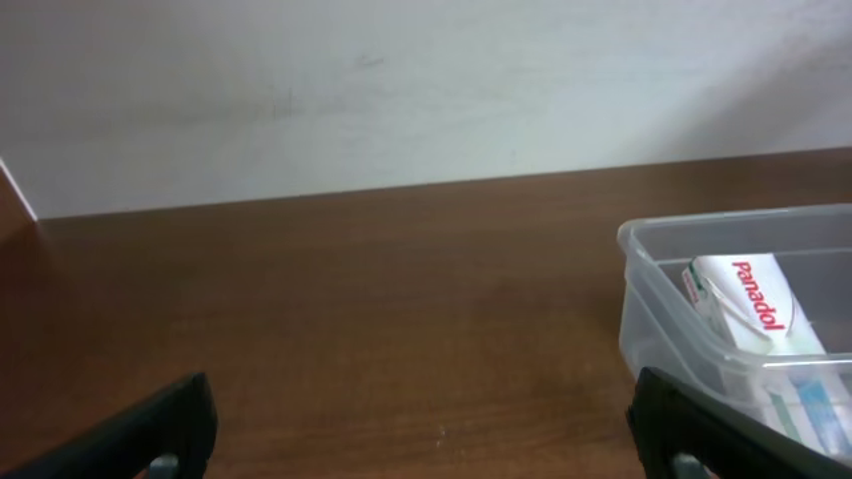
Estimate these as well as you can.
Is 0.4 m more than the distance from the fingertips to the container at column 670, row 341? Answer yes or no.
Yes.
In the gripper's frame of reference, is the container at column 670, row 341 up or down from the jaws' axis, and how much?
0.080 m down.
